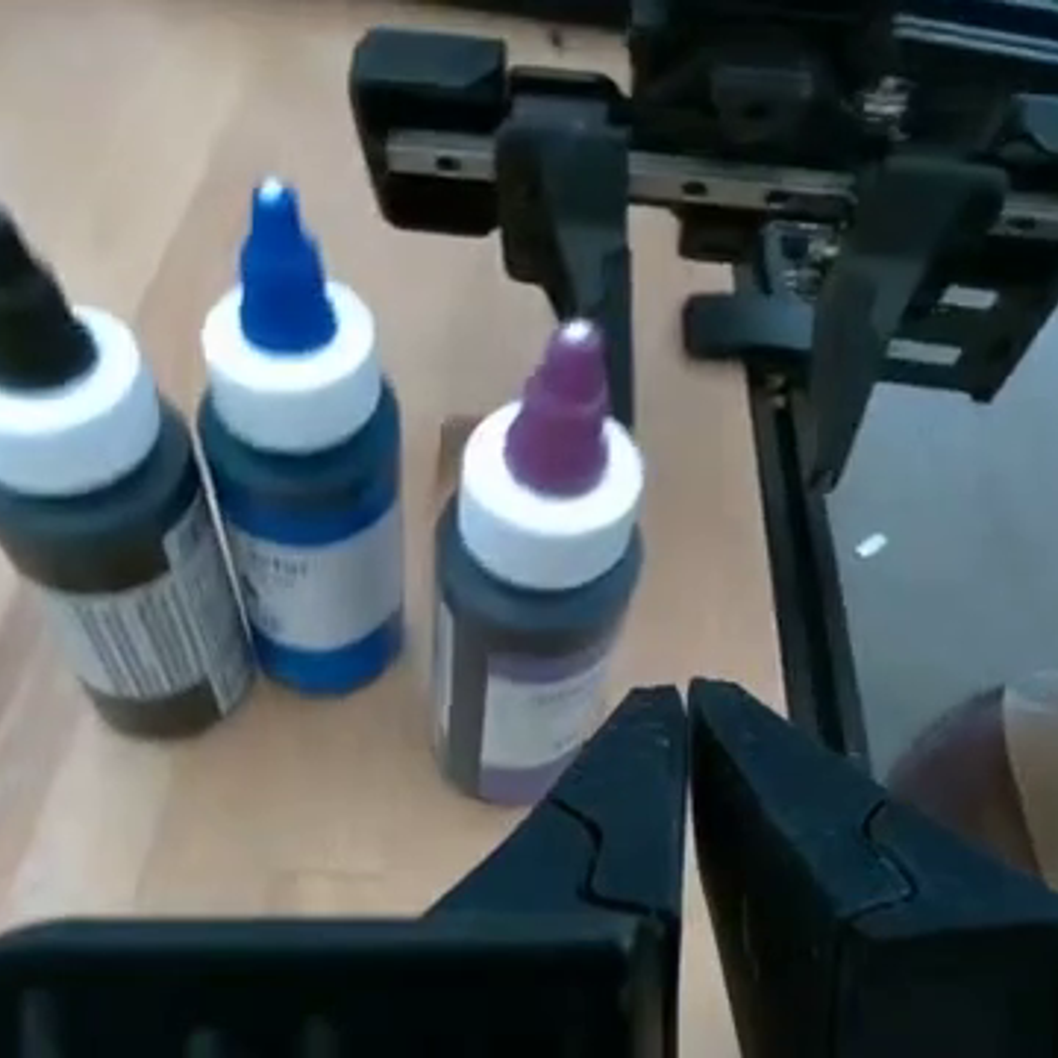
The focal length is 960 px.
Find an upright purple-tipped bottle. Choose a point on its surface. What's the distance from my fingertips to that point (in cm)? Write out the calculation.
Where the fingertips would meet: at (678, 706), depth: about 11.0 cm
Upright purple-tipped bottle: at (530, 565), depth: about 13.9 cm
Ahead = object depth - fingertip depth = 13.9 - 11.0 = 2.9 cm
Right of the fingertips: about -1.9 cm
Down from the fingertips: about -1.5 cm
Total distance = sqrt(ahead^2 + right^2 + down^2) = sqrt(2.9^2 + (-1.9)^2 + (-1.5)^2) = 3.8 cm
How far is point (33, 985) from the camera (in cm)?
3.6
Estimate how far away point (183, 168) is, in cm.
31.8
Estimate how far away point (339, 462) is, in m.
0.157
